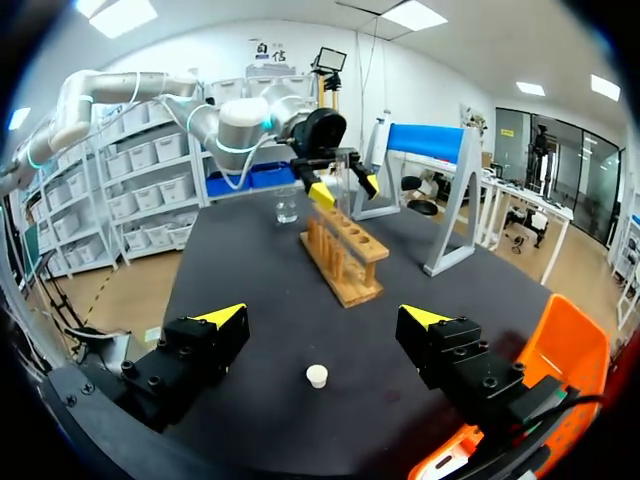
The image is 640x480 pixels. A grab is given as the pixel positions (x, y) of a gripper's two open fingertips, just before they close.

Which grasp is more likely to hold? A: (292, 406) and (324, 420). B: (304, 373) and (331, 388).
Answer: B

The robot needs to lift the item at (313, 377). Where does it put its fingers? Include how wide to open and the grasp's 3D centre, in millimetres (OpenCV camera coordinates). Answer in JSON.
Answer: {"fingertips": [[299, 382], [337, 377]], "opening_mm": 43, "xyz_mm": [-7, 163, 192]}

